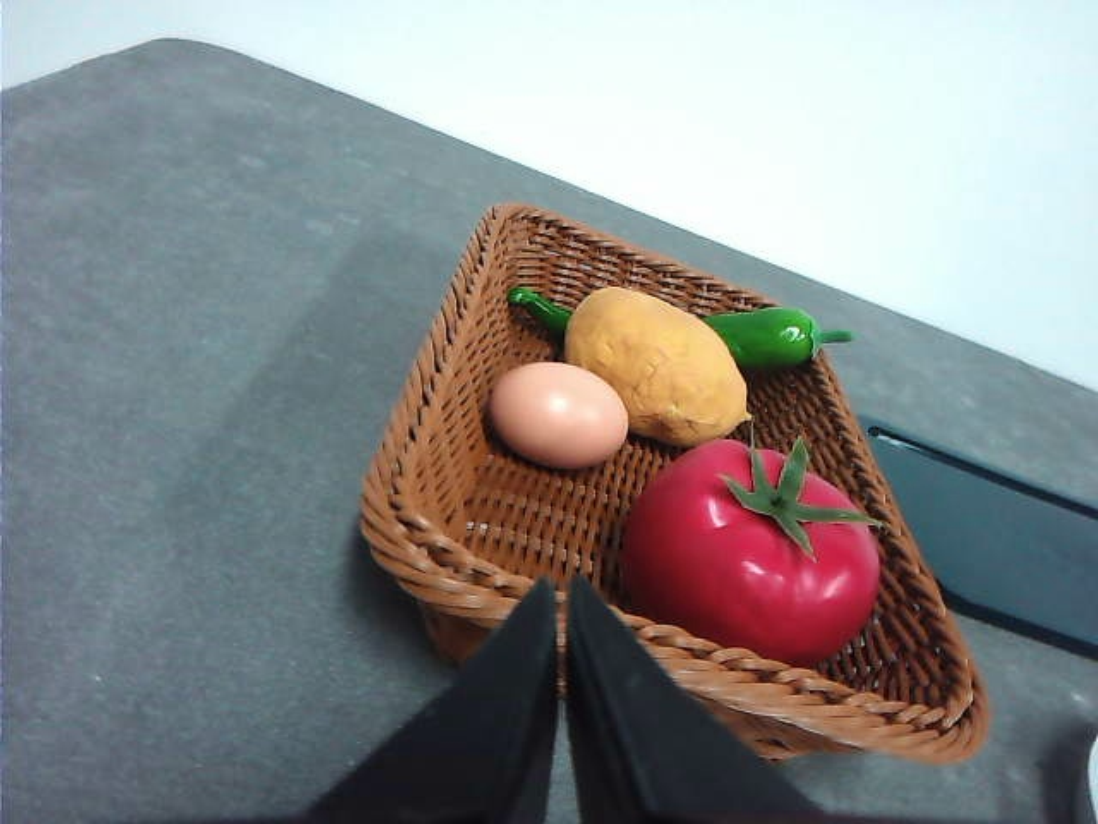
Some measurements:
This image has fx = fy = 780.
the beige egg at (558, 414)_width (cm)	5.8
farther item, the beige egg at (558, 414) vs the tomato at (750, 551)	beige egg
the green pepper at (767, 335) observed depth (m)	0.402
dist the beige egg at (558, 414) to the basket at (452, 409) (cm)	5.3
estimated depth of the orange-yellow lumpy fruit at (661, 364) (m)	0.345
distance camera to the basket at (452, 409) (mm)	272
